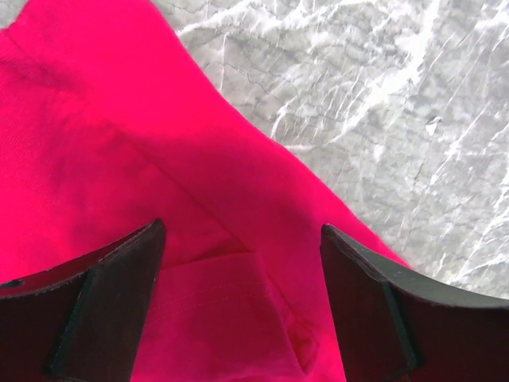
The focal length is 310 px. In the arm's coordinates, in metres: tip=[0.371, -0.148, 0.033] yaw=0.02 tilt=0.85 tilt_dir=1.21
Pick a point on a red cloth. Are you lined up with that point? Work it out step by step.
Red cloth: pixel (119, 137)
Spot straight below the gripper: (230, 223)
Gap right in the image ≈ -0.052 m
Gap up in the image ≈ 0.043 m
Image right, in the arm's axes = (cos(yaw), sin(yaw)) = (cos(0.02), sin(0.02)) = (1.000, 0.020)
Image up, in the arm's axes = (-sin(yaw), cos(yaw)) = (-0.020, 1.000)
Move = gap right · image right + gap up · image up = -0.052 · (1.000, 0.020) + 0.043 · (-0.020, 1.000) = (-0.053, 0.042) m
New position = tip + move = (0.371, -0.148) + (-0.053, 0.042) = (0.318, -0.106) m
Distance to move = √((-0.053)² + 0.042²) = 0.068 m
Lined up (within 0.02 m)? 0.068 ≥ 0.02, so no
